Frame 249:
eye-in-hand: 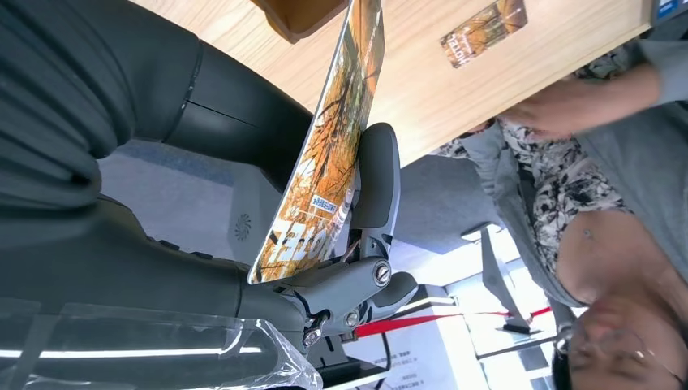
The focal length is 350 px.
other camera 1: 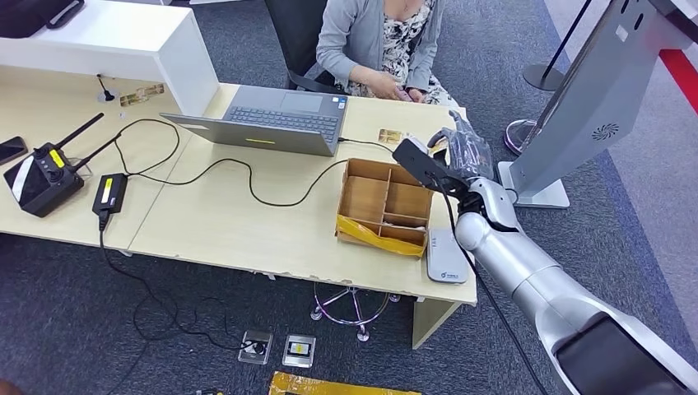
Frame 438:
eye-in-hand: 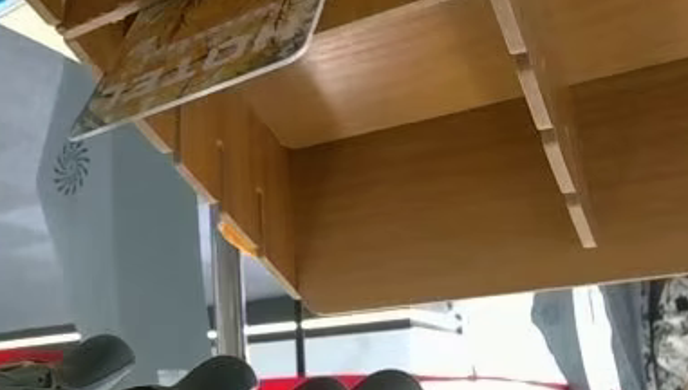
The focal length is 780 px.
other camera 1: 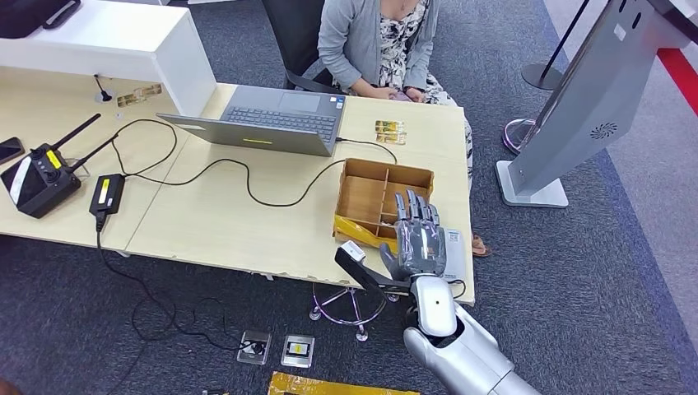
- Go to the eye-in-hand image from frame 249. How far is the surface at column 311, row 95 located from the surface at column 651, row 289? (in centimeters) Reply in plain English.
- The Euclidean distance from the surface at column 311, row 95 to the surface at column 651, row 289 measures 59.9 centimetres.
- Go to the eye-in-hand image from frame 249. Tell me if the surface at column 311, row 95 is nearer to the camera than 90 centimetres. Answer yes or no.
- Yes
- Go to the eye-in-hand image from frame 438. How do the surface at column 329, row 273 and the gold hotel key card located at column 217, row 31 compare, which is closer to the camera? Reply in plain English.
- Depth-wise, of the surface at column 329, row 273 and the gold hotel key card located at column 217, row 31, the nearer is the gold hotel key card located at column 217, row 31.
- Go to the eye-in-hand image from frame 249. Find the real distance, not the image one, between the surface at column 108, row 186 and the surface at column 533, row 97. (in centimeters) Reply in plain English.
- The Euclidean distance from the surface at column 108, row 186 to the surface at column 533, row 97 measures 182.2 centimetres.
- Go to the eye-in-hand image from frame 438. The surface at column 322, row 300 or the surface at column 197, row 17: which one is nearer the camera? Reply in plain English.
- Between the surface at column 322, row 300 and the surface at column 197, row 17, the one that comes first in depth is the surface at column 197, row 17.
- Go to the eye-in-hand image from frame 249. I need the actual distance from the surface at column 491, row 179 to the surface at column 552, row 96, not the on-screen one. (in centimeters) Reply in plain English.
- A string stretched from the surface at column 491, row 179 to the surface at column 552, row 96 would measure 39.8 centimetres.
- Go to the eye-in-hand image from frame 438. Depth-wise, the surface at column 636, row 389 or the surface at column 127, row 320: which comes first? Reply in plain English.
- From the camera's viewpoint, the closer of the surface at column 636, row 389 and the surface at column 127, row 320 is the surface at column 636, row 389.
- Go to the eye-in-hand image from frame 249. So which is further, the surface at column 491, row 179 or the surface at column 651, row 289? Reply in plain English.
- Looking at the surface at column 491, row 179 and the surface at column 651, row 289, the one further back is the surface at column 491, row 179.
